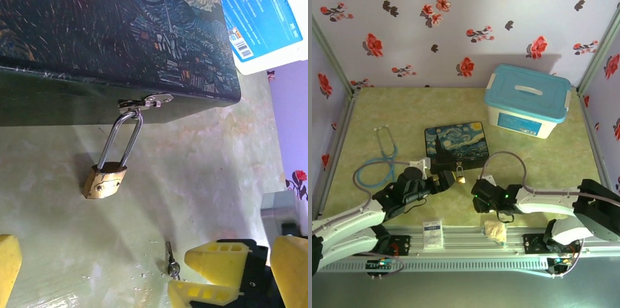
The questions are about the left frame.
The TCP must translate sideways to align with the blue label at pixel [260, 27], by 17.9 cm to the right.
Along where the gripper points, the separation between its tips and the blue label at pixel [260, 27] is 37.4 cm.
